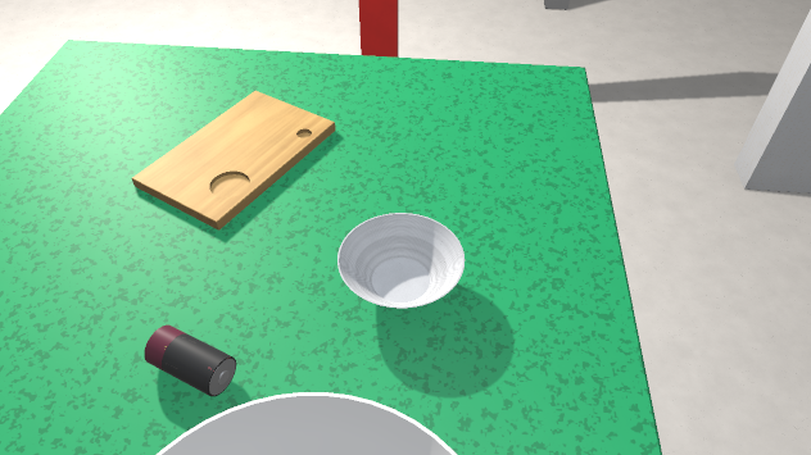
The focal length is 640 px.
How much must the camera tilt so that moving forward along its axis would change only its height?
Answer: 44 deg
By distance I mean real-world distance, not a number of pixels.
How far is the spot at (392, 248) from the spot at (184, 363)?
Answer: 16.2 centimetres
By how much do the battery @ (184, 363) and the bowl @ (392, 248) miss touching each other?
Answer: 8.2 centimetres
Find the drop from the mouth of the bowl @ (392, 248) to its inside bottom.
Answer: 2.4 centimetres
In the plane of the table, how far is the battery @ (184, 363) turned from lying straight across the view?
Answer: 28 deg
